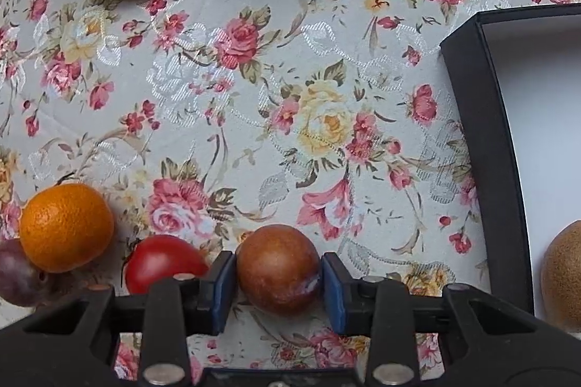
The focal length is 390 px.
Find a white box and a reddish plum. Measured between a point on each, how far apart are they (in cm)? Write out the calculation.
White box: pixel (481, 74), depth ≈ 13.0 cm
Reddish plum: pixel (279, 269), depth ≈ 12.3 cm
Difference in the image plane ≈ 10.1 cm
Depth difference = 13.0 - 12.3 = 0.7 cm
Total distance = √(difference in the image plane² + depth difference²) = √(10.1² + 0.7²) = 10.1 cm
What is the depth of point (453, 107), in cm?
16.4
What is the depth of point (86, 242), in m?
0.137
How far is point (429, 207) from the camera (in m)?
0.163
